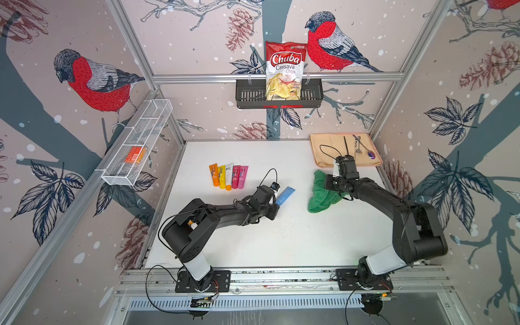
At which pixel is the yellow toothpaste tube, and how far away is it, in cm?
(221, 169), 108.1 cm
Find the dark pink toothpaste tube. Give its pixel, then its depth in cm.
(236, 171), 106.8 cm
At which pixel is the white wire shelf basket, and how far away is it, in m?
(149, 125), 0.872 m
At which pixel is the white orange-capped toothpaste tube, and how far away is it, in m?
(229, 167), 1.087 m
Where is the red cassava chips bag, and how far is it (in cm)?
(284, 65), 86.0 cm
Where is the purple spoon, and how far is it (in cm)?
(371, 155), 113.5 cm
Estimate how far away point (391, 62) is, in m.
0.93
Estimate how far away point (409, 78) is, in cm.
93.4
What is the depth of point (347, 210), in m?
0.92
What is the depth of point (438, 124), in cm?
77.6
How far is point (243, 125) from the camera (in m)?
1.21
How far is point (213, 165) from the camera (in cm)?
111.0
